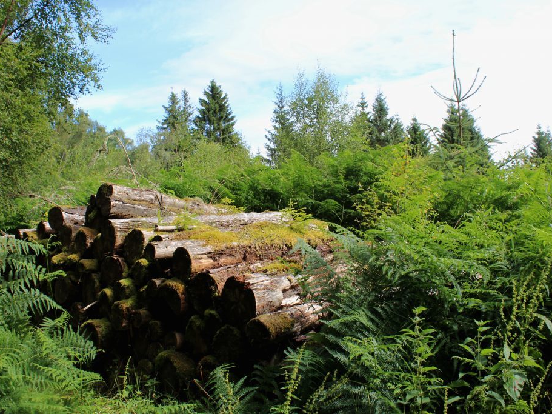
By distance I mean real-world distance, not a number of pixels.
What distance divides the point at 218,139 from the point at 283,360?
41014 mm

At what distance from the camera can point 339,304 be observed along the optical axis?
6.87 feet

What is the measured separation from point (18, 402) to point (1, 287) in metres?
1.70

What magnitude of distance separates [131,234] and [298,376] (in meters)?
2.54

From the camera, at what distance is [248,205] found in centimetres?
693

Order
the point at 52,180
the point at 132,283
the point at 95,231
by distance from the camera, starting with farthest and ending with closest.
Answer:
the point at 52,180 > the point at 95,231 > the point at 132,283

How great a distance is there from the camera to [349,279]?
233 centimetres

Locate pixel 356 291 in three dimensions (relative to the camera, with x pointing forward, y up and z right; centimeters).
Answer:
(223, -49, 46)

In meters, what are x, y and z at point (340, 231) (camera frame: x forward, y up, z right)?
(2.54, -0.16, 0.42)

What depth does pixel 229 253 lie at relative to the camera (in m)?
3.59

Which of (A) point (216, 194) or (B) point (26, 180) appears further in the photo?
(B) point (26, 180)

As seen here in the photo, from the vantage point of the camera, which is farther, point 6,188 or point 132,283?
point 6,188

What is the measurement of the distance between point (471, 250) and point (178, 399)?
229 cm

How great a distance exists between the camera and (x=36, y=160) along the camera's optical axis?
10.5 m

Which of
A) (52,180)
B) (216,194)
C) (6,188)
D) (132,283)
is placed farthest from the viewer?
(52,180)

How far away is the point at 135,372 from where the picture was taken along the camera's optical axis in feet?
10.4

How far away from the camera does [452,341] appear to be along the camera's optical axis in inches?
78.1

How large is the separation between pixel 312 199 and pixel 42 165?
8.62 m

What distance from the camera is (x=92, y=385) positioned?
3.50 metres

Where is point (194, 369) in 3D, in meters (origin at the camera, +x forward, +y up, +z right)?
(2.88, -1.22, -0.61)

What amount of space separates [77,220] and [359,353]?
4.78 meters

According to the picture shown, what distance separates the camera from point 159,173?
9791 mm

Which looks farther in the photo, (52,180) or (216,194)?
(52,180)
